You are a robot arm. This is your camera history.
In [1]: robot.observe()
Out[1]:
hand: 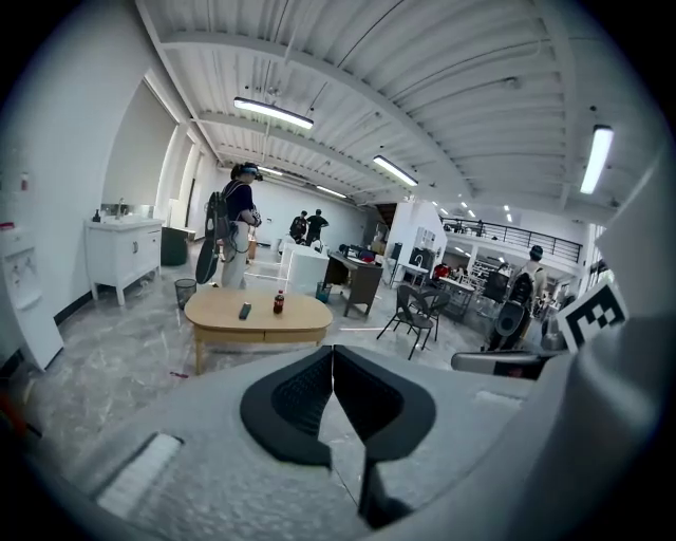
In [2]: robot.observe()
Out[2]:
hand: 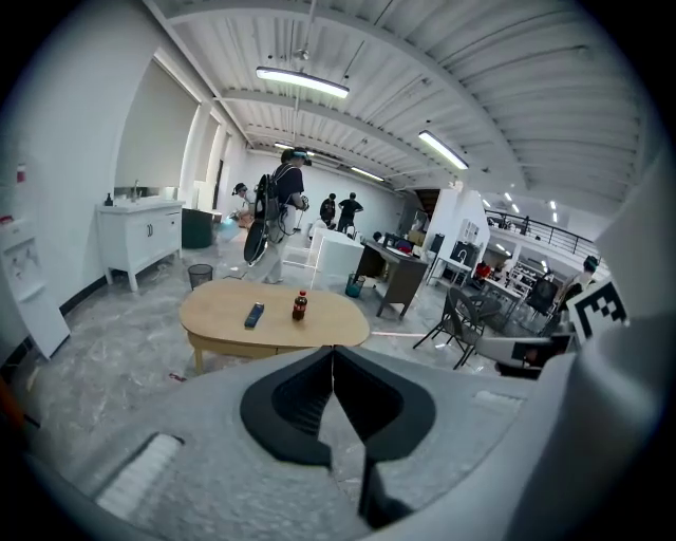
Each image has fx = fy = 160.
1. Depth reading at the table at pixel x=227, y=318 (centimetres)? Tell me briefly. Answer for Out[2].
Its depth is about 63 cm.
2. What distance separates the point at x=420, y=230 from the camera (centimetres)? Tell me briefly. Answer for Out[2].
About 527 cm.
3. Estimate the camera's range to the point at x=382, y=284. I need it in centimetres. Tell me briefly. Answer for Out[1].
Its depth is about 459 cm.
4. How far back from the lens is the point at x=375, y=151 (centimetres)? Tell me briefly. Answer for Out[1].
Roughly 277 cm from the viewpoint.
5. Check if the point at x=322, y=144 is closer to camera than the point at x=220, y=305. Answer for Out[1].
no
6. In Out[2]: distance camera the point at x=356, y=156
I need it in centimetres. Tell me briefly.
Looks like 423 cm.
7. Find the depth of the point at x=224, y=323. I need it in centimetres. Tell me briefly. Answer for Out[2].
It's roughly 60 cm from the lens.
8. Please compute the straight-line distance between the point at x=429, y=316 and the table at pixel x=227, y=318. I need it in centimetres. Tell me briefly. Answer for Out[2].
It comes to 250 cm.
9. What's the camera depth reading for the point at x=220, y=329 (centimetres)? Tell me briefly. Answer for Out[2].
Estimated at 56 cm.
